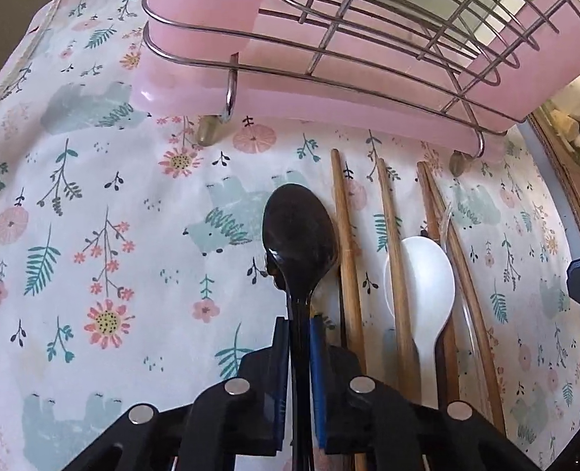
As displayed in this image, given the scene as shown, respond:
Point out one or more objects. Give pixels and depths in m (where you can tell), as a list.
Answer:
- pink wire rack (384,57)
- black spoon (300,239): 0.135 m

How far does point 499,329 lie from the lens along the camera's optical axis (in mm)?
169

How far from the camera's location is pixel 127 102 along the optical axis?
0.150 m

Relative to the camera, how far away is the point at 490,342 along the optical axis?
16.2cm

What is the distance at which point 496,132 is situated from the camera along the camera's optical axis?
19.1 cm

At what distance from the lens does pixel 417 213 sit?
180mm

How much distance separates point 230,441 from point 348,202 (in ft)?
0.434

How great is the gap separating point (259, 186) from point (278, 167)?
1.6cm

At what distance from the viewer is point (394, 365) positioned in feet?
0.453

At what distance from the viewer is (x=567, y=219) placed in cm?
28.2

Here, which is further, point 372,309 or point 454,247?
point 454,247

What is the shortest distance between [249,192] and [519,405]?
0.222 metres

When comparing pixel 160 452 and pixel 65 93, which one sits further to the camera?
pixel 65 93

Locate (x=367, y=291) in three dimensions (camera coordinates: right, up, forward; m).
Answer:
(0.039, -0.028, 0.152)

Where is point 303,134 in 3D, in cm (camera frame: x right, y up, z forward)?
(0.7, 5.9, 17.4)

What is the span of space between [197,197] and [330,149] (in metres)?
0.081

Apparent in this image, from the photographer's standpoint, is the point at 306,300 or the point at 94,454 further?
the point at 306,300

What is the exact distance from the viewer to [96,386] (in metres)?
0.097
